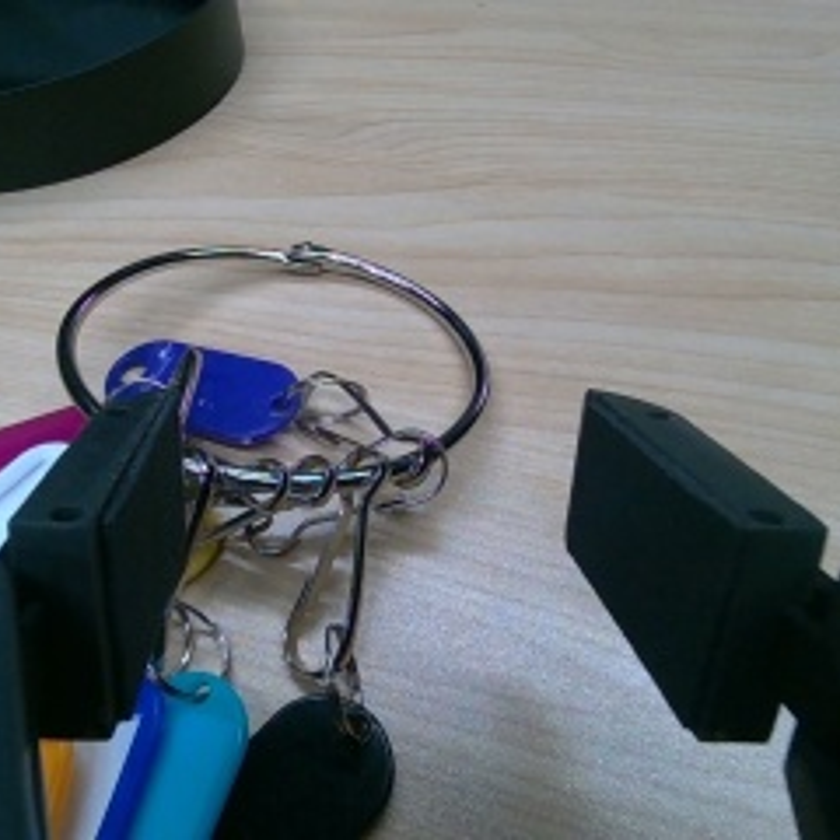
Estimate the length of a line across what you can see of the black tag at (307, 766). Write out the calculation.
Actual size ≈ 2.2 cm
Edges: (246, 766), (393, 766)
Size in the image = 393 − 246 = 147 px
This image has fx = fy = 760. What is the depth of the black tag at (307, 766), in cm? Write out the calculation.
Depth = focal length × actual size / size in the image = 760 × 2.2 / 147 = 11.4 cm
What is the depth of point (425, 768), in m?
0.115
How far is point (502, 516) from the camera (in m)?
0.142
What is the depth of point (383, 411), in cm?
16.2
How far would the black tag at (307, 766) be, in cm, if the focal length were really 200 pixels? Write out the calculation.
Depth = focal length × actual size / size in the image = 200 × 2.2 / 147 = 3.0 cm
